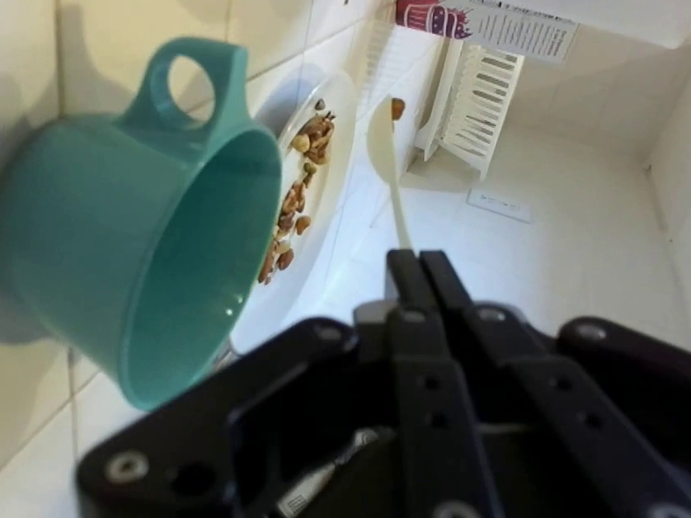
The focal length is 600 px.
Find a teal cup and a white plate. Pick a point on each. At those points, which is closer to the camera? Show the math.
Teal cup: at (133, 211), depth ≈ 15.9 cm
White plate: at (273, 296), depth ≈ 48.0 cm
Depths: 15.9 < 48.0
Closer to the camera: teal cup
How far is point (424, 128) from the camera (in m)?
1.124
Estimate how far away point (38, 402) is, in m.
0.245
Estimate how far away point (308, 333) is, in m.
0.119
